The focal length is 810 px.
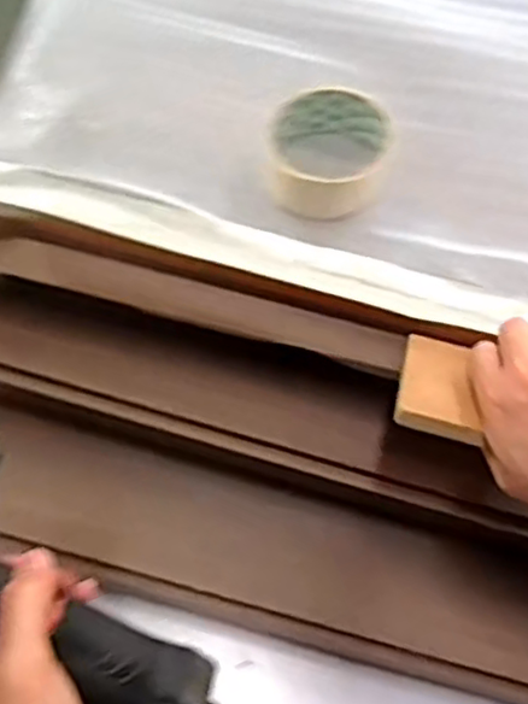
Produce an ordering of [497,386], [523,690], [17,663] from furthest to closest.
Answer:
[523,690]
[497,386]
[17,663]

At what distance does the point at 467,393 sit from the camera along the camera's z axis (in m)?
0.46

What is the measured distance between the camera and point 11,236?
534mm

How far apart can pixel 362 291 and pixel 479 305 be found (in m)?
0.07

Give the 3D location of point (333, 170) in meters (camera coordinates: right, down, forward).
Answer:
(0.048, -0.125, 0.553)

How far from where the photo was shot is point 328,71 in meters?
0.61

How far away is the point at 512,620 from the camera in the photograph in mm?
581

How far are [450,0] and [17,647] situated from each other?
0.56m

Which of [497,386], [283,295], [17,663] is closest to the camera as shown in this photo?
[17,663]

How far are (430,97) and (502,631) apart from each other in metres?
0.39

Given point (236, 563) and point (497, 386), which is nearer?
point (497, 386)

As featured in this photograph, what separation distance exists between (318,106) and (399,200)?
0.09 meters

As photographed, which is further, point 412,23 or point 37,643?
point 412,23

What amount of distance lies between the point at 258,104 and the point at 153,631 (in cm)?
42.2

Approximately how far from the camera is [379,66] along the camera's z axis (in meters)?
0.61

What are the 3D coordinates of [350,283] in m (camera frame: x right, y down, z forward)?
(0.056, -0.045, 0.523)

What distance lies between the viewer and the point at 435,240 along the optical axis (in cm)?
54.0

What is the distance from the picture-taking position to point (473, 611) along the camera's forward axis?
58.4cm

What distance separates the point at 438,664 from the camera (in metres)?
0.59

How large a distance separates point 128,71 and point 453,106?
24.4 cm

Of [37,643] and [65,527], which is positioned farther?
[65,527]

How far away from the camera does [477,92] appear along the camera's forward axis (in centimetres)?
59.5

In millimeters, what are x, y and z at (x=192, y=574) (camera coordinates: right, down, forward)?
(-52, 160, 586)
